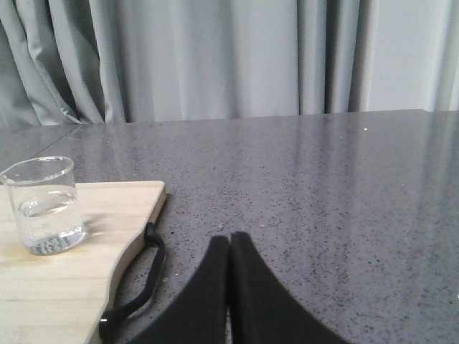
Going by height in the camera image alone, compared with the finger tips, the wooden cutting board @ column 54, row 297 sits lower.
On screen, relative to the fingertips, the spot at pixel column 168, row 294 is lower.
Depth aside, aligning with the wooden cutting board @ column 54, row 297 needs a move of 4 in to the left and 3 in down.
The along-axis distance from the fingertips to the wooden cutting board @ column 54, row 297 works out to 3 in.
